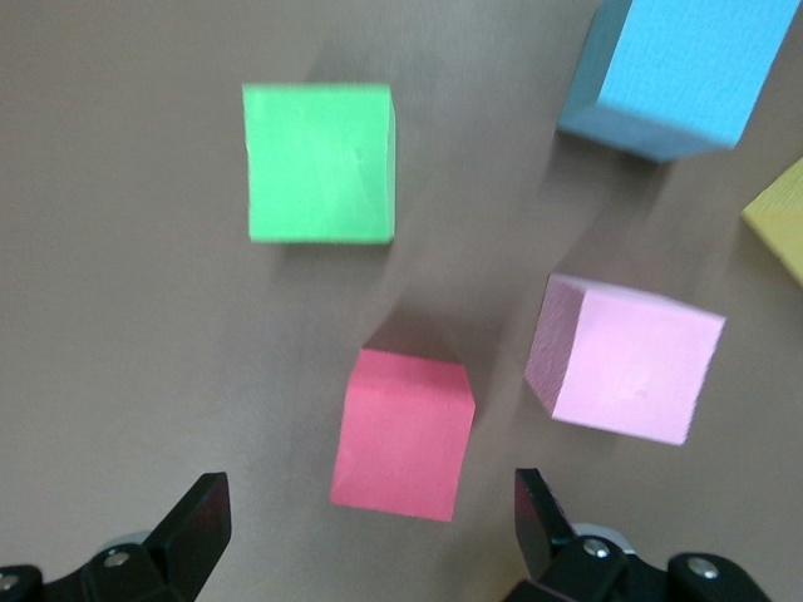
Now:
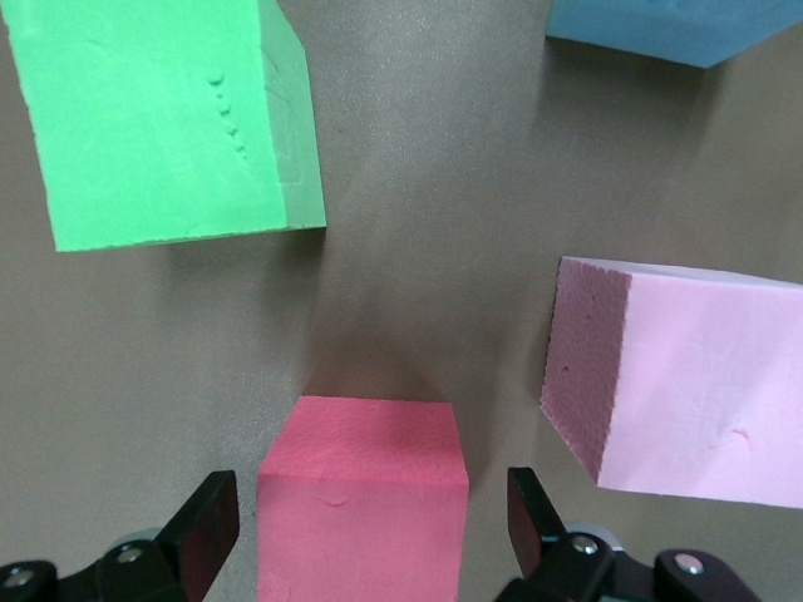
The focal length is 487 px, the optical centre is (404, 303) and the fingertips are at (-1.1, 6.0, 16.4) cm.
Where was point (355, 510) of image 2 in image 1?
[403, 417]
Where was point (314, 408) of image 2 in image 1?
[373, 356]
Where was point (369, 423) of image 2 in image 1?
[411, 368]
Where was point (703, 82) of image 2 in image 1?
[657, 169]
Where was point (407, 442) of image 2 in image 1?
[436, 381]
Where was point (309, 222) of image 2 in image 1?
[390, 234]
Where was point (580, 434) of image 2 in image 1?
[547, 388]
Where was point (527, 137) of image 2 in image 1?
[536, 191]
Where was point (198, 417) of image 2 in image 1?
[288, 354]
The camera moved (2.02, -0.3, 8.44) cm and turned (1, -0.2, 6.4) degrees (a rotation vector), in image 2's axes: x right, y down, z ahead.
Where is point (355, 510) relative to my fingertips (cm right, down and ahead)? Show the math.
In image 1: (403, 417)
Lens distortion: small
Without the rotation = (403, 417) rotated by (-1, 0.2, -6.4) degrees = (418, 425)
Parallax in y = 425 - 510 = -85 px
Pixels from centre = 425 - 303 = 122 px
Depth = (focal length * move down - pixels from centre * move ahead) / parallax = (487 * (-0.3) - 122 * 8.44) / (-85) = (-146.1 - 1029.68) / (-85) = -1175.78 / (-85) = 13.8 cm
Right of the camera = (x - centre x) * depth / focal length = (355 - 404) * 13.8 / 487 = -1.4 cm
Down from the camera = (y - centre y) * depth / focal length = (510 - 303) * 13.8 / 487 = 5.9 cm
Offset = (right, down, depth) - fingertips = (-1.4, 5.9, 13.8) - (-1.1, 6.0, 16.4) = (-0.3, -0.1, -2.6) cm
If I closed now, would that point be between the fingertips? yes
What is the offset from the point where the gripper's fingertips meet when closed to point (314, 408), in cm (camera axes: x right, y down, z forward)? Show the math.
In image 1: (373, 356)
Lens distortion: small
Without the rotation = (373, 356) rotated by (-1, 0.2, -6.4) degrees = (381, 368)
Parallax in x = 381 - 314 = 67 px
Pixels from centre = 381 - 404 = -23 px
Depth = (focal length * move right - pixels from centre * move ahead) / parallax = (487 * 2.02 - (-23) * 8.44) / 67 = (983.74 - (-194.12)) / 67 = 1177.86 / 67 = 17.6 cm
Right of the camera = (x - centre x) * depth / focal length = (314 - 404) * 17.6 / 487 = -3.3 cm
Down from the camera = (y - centre y) * depth / focal length = (408 - 303) * 17.6 / 487 = 3.8 cm
Offset = (right, down, depth) - fingertips = (-3.3, 3.8, 17.6) - (-1.1, 6.0, 16.4) = (-2.2, -2.2, 1.2) cm
If I closed now, would that point be between the fingertips? no
